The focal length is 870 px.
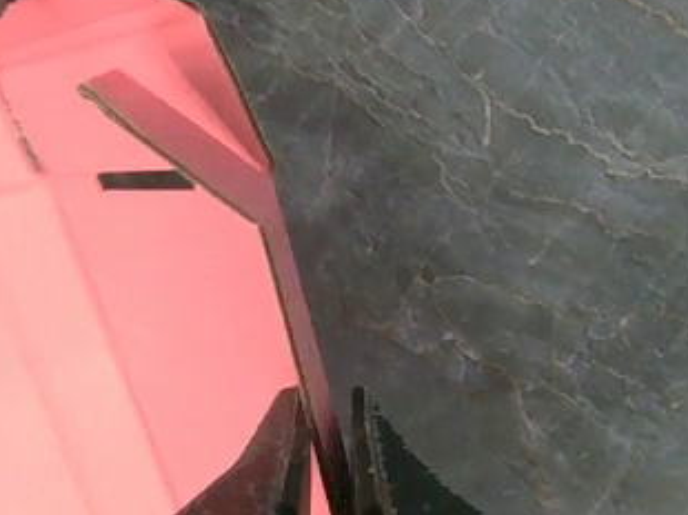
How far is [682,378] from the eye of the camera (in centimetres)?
21.8

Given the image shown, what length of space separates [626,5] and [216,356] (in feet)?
0.431

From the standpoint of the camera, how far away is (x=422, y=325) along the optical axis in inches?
8.66

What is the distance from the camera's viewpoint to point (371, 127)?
0.697ft

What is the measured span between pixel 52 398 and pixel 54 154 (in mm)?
65

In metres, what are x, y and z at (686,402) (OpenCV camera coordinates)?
(0.087, 0.037, 0.219)

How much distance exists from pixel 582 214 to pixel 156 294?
10.9 centimetres

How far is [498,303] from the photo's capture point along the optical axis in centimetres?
21.8

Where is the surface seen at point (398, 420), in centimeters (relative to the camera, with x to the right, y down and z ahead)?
(1.4, 4.3, 22.5)

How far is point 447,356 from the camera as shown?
0.221 meters

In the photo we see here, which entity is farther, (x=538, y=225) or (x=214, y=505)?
(x=538, y=225)

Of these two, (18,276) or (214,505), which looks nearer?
(214,505)

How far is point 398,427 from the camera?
225mm

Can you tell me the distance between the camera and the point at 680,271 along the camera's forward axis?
0.213 meters

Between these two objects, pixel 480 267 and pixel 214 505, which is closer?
pixel 214 505

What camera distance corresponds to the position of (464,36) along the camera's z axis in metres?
0.208

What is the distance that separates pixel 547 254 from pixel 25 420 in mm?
145

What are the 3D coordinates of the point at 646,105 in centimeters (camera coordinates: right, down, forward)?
(7.2, -3.6, 20.7)

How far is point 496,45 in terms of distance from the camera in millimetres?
207

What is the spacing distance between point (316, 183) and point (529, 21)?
2.48 inches

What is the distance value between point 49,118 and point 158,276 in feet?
0.153
